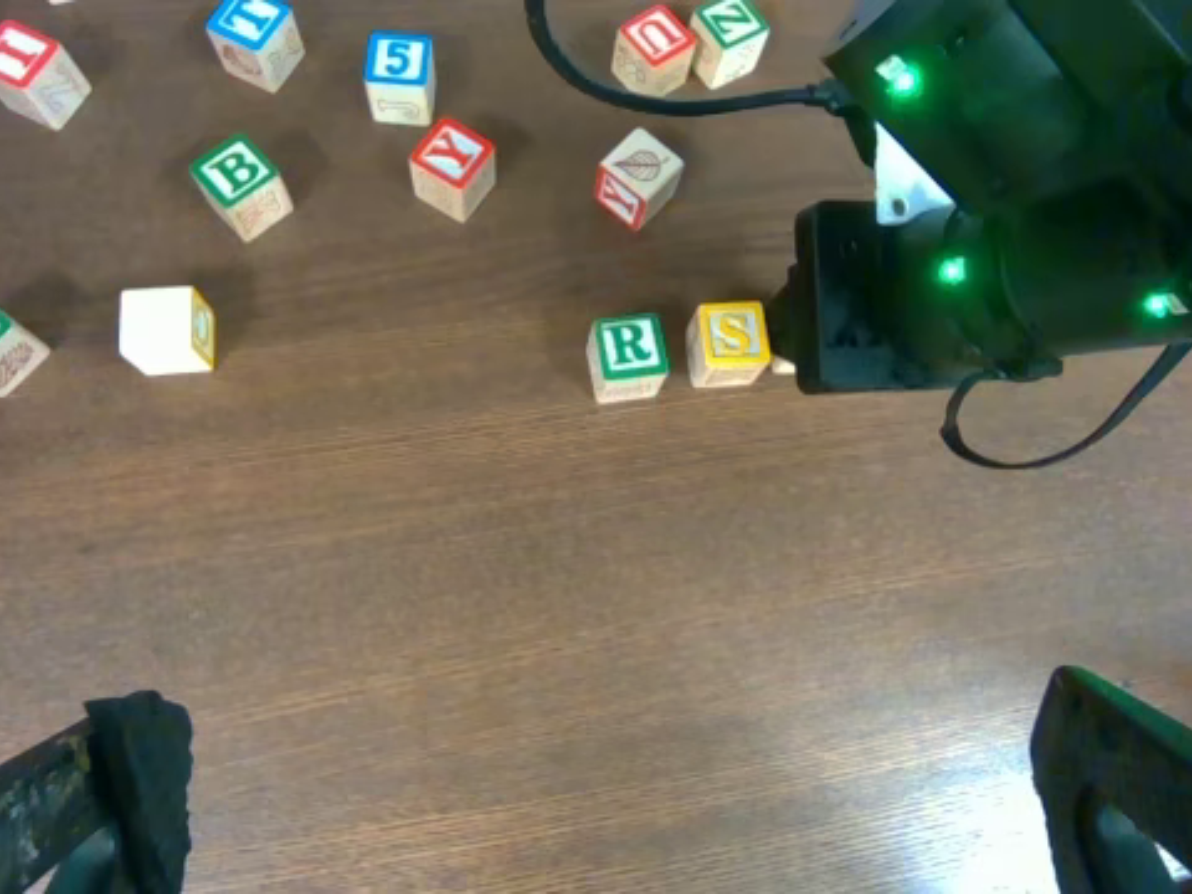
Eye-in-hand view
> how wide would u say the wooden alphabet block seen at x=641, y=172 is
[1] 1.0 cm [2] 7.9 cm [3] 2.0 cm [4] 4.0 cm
4
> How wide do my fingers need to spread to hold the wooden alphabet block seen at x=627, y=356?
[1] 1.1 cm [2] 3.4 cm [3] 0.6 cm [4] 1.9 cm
2
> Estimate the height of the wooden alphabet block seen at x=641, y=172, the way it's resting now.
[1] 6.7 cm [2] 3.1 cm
2
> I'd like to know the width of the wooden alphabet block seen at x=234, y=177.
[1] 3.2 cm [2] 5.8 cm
1
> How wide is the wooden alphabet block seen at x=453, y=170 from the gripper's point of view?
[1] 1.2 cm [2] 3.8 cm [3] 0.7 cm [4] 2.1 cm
2
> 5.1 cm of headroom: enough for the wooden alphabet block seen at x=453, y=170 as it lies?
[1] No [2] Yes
2
